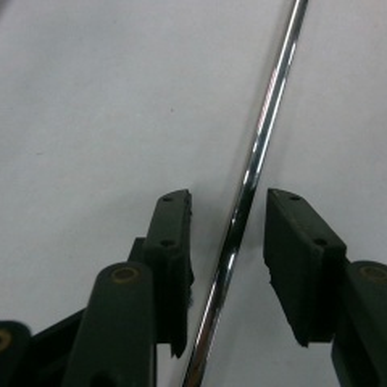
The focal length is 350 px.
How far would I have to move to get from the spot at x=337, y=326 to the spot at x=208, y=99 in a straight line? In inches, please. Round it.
~3 inches
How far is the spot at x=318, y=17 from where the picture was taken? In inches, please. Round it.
~4 inches
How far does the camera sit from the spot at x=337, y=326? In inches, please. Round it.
~3 inches
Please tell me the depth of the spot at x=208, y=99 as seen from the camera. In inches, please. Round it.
~4 inches
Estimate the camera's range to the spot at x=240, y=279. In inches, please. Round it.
~5 inches
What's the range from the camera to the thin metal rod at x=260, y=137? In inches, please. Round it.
~4 inches
